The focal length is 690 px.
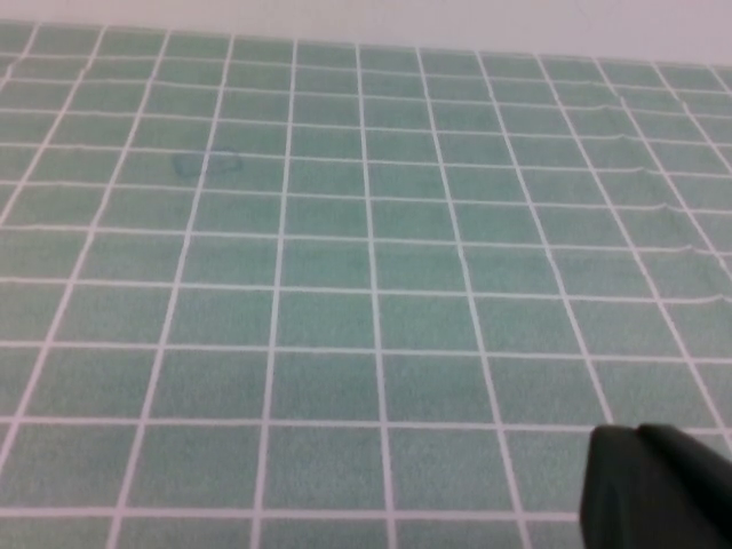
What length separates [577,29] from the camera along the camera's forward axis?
55.4cm

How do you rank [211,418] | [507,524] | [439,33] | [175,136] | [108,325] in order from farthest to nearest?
[439,33] → [175,136] → [108,325] → [211,418] → [507,524]

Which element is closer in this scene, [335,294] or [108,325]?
[108,325]

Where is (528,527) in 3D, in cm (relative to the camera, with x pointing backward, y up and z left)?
(-25.7, -9.0, -6.4)

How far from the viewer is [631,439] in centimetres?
10.5

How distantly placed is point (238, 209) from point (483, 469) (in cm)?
19.6

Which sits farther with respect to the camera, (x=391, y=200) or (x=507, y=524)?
(x=391, y=200)

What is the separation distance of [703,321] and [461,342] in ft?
0.415

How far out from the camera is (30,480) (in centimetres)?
25.3

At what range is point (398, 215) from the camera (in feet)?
1.287

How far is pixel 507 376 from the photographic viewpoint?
1.019ft

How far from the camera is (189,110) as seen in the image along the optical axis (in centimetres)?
45.7

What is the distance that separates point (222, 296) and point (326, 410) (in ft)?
0.269

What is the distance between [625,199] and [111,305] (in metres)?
0.300

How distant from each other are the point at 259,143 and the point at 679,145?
0.284 m

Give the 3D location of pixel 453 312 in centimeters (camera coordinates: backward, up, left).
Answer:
(-33.8, -1.4, -4.7)

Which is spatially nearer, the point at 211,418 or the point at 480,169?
the point at 211,418

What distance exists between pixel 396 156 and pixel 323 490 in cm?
24.1

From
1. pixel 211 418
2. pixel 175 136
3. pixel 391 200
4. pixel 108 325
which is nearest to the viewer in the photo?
pixel 211 418

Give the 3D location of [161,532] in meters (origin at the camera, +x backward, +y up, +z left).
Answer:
(-0.243, -0.087, 0.068)

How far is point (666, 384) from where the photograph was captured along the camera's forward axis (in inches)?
12.40

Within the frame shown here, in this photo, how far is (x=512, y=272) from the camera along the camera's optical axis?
1.191 ft

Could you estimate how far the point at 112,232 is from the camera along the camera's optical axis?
359mm
